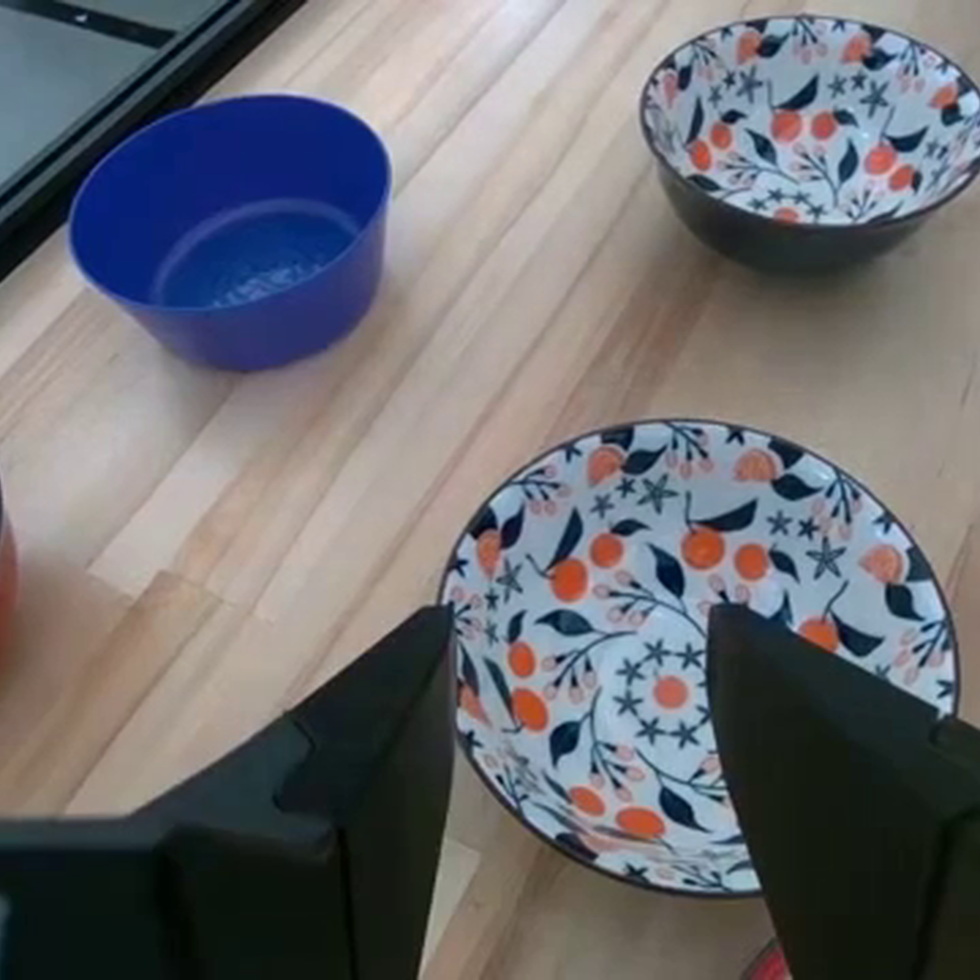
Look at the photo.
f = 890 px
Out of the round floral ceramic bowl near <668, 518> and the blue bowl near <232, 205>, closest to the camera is the round floral ceramic bowl.
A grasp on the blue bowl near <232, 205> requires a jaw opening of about 11.4cm.
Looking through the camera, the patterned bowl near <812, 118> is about 35.5cm away.
